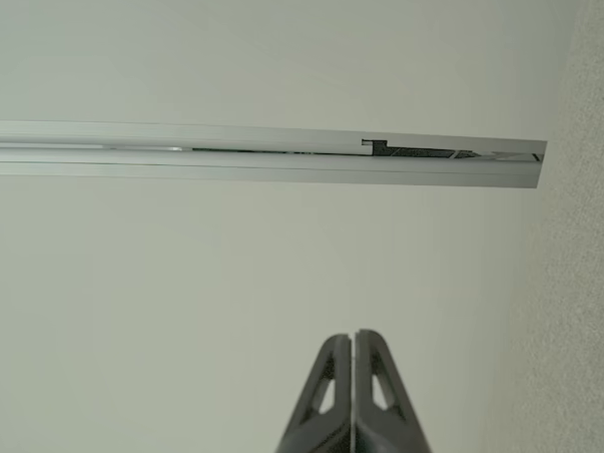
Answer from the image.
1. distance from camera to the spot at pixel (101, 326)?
824 mm
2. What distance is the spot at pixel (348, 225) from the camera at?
742 mm
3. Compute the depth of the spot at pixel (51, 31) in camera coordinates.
705 mm
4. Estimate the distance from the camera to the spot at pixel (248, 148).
723 mm
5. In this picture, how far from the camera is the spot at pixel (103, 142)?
740 mm
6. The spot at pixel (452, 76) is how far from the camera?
669 mm
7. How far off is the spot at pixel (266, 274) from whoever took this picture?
776 mm
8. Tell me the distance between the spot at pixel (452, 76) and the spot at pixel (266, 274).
386 mm
